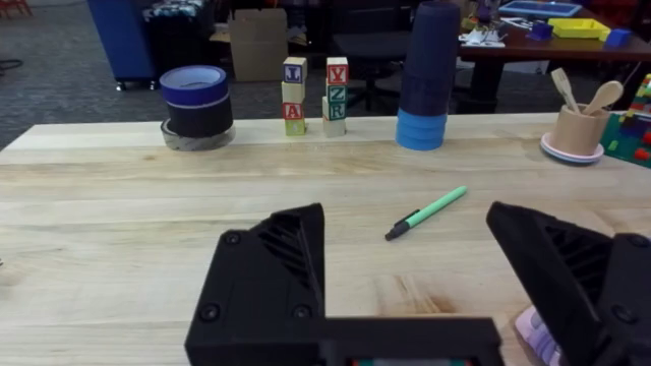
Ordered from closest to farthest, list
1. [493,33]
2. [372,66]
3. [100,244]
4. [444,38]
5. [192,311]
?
[192,311]
[100,244]
[444,38]
[493,33]
[372,66]

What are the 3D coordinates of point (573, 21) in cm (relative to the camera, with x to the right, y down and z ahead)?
(98.1, -64.5, 144.9)

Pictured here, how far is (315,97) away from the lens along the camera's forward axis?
2.92m

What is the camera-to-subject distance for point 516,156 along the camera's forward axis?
552 millimetres

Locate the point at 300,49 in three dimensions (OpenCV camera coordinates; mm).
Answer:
(-197, -1230, 3317)

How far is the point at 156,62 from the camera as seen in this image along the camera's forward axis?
2979mm

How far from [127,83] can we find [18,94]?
83.6 cm

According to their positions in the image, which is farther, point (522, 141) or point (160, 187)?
point (522, 141)

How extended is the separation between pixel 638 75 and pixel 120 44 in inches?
132.93

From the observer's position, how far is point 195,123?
0.55 metres

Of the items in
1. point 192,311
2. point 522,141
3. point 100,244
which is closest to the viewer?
point 192,311

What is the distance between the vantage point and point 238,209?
0.46 m

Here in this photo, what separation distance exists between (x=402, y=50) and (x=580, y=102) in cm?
146.1

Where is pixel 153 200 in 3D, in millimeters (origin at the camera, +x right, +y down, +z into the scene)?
(-218, 18, 476)

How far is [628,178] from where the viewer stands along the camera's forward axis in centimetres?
50.2

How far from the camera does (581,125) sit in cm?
50.1

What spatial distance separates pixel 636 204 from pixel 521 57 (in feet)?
3.56

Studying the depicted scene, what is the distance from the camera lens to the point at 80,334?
0.33 metres

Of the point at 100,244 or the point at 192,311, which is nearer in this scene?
the point at 192,311

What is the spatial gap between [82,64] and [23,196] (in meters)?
3.81

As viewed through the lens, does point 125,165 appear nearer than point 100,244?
No

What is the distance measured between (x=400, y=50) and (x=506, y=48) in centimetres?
94.7

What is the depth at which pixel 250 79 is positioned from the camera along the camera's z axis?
124.69 inches
